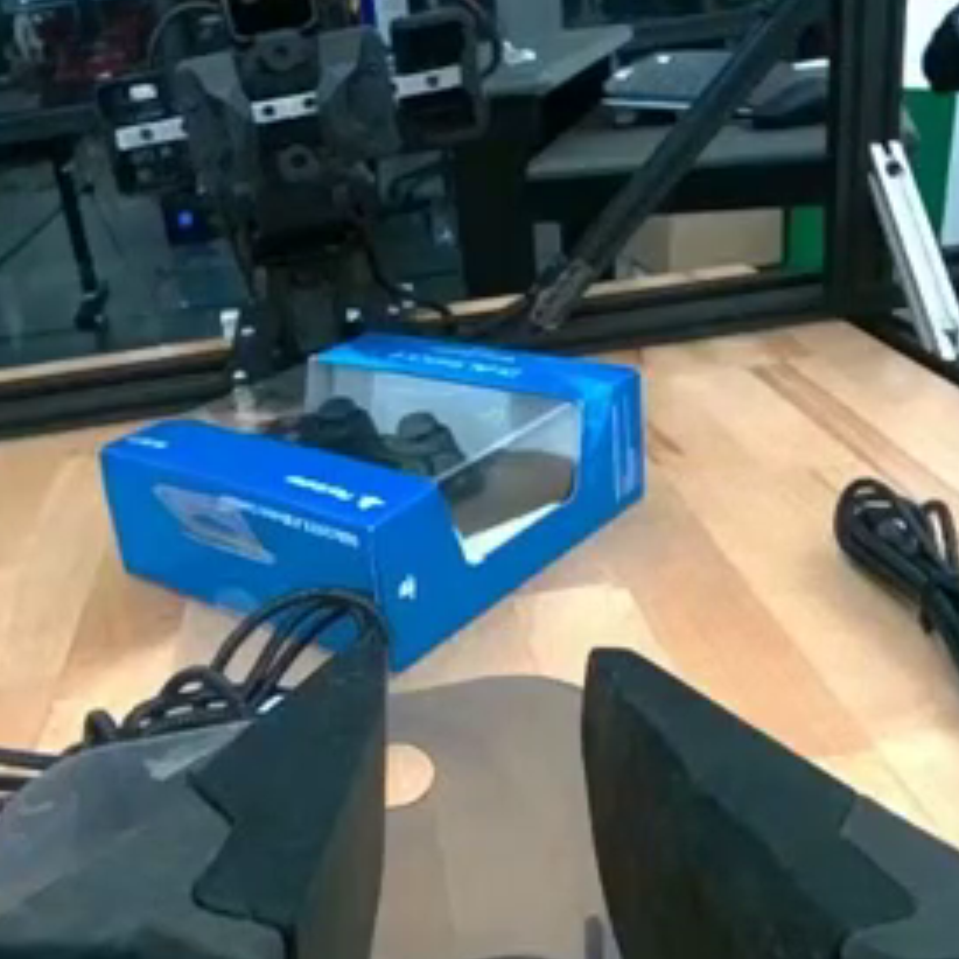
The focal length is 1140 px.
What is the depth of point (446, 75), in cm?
56.5
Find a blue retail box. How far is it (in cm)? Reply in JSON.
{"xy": [309, 474], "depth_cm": 46.6}
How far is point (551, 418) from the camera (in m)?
0.49
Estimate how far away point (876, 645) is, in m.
0.41
